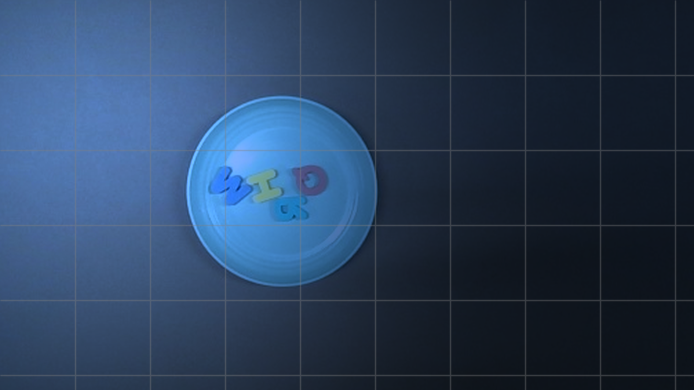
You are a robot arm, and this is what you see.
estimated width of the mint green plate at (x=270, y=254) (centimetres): 20.1
